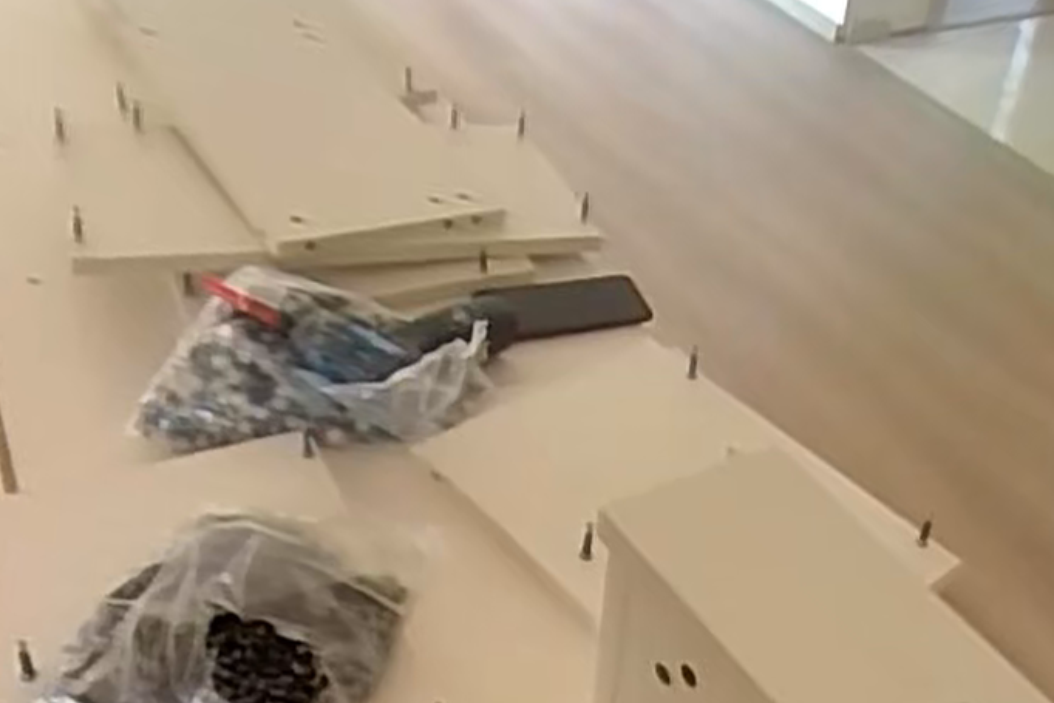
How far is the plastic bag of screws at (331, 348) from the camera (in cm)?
107.6
